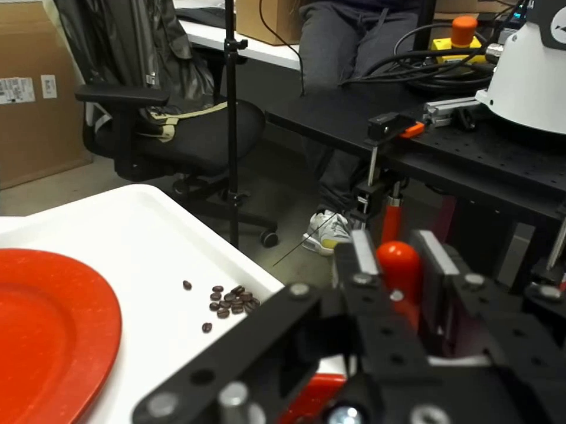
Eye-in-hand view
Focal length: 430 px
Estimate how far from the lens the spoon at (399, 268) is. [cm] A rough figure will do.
15 centimeters.
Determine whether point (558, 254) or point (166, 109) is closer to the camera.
Point (558, 254).
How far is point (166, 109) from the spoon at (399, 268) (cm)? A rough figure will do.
138 centimeters.
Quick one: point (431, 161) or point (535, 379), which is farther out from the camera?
Point (431, 161).
